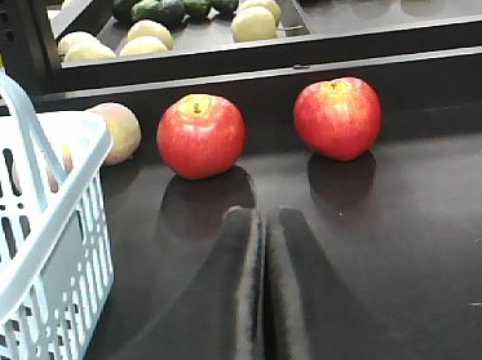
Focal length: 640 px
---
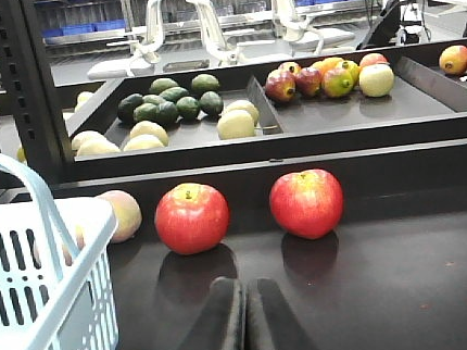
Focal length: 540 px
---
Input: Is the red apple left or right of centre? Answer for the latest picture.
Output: Right
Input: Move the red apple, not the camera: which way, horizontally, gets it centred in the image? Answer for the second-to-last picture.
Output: Left
